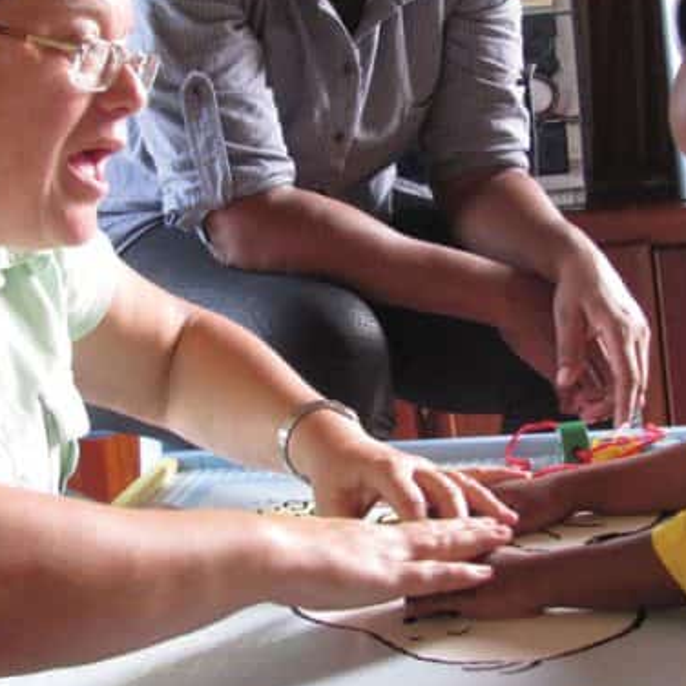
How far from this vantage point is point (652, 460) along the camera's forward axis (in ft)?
3.97

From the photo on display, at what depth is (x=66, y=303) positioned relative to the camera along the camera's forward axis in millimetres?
1276

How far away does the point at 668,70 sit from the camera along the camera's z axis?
2.75 m

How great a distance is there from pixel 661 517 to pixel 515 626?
0.76 ft

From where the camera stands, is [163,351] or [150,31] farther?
[150,31]

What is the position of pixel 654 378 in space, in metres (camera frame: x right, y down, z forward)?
(0.48, 0.06, 2.60)

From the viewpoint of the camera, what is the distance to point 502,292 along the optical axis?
5.84 ft

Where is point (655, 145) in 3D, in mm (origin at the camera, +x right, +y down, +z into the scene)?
(541, -342, 2875)

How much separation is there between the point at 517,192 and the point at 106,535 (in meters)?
1.14

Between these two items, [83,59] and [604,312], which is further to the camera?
[604,312]

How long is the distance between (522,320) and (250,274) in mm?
294

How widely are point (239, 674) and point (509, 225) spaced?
1014mm

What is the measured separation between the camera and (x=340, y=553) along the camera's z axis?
966mm

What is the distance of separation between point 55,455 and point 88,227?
225 mm

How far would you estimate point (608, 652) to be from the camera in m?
0.94

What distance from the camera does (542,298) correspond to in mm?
1797

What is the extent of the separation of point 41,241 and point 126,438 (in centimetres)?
179

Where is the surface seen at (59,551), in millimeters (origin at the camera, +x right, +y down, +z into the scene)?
(-143, 105, 848)

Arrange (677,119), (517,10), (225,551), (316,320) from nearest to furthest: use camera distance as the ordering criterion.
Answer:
1. (225,551)
2. (677,119)
3. (316,320)
4. (517,10)

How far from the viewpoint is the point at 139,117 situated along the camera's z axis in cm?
185

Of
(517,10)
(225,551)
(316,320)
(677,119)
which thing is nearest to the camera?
(225,551)

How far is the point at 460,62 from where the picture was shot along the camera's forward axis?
6.54 ft

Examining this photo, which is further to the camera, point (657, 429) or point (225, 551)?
point (657, 429)
